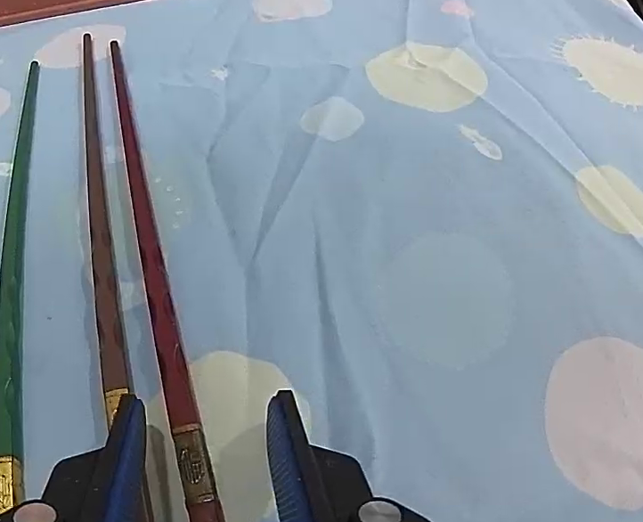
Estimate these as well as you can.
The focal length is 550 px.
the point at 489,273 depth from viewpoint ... 16.0 centimetres
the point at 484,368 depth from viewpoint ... 14.2 centimetres
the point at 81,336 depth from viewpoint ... 14.6 centimetres
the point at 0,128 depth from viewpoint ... 20.7 centimetres
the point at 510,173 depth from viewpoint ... 18.5 centimetres
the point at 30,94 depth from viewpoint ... 21.9 centimetres
